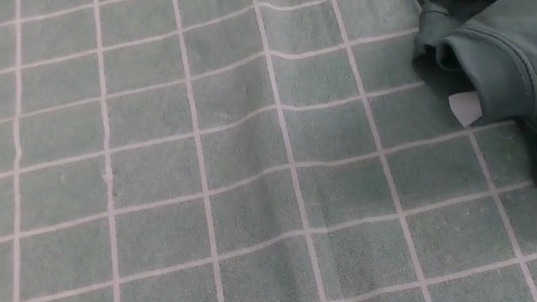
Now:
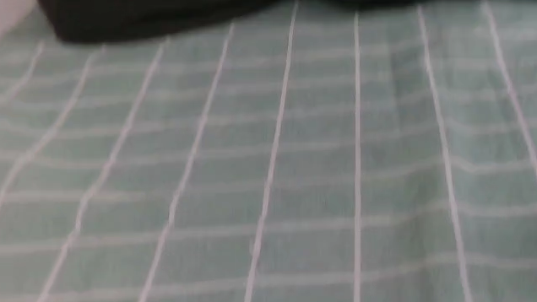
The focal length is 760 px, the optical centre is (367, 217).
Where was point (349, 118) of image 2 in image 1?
[166, 4]
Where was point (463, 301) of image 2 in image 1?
[298, 209]
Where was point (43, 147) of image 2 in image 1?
out of view
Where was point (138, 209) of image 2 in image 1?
out of view
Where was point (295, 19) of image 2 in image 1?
out of view
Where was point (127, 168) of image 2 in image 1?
out of view
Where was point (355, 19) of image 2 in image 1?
out of view
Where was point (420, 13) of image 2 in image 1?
out of view
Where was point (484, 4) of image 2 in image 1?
out of view
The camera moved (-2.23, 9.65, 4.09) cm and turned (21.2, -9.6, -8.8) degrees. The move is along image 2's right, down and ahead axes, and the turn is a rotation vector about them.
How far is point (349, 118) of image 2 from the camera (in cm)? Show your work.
In image 1: (166, 4)
Lens distortion: small
With the camera's turn undone = (166, 4) rotated by (-21.2, 9.6, 8.8) degrees = (315, 275)
Shift in y = 275 − 118 = 157 px
Pixels from centre = 275 − 217 = 58 px
Depth = (focal length × move down − pixels from centre × move ahead) / shift = (760 × 9.65 − 58 × 4.09) / 157 = (7334 − 237.22) / 157 = 7096.78 / 157 = 45.2 cm
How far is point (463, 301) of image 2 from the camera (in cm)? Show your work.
In image 1: (298, 209)
Lens distortion: small
With the camera's turn undone = (298, 209) rotated by (-21.2, 9.6, 8.8) degrees = (406, 501)
Shift in y = 501 − 301 = 200 px
Pixels from centre = 501 − 217 = 284 px
Depth = (focal length × move down − pixels from centre × move ahead) / shift = (760 × 9.65 − 284 × 4.09) / 200 = (7334 − 1161.56) / 200 = 6172.44 / 200 = 30.9 cm
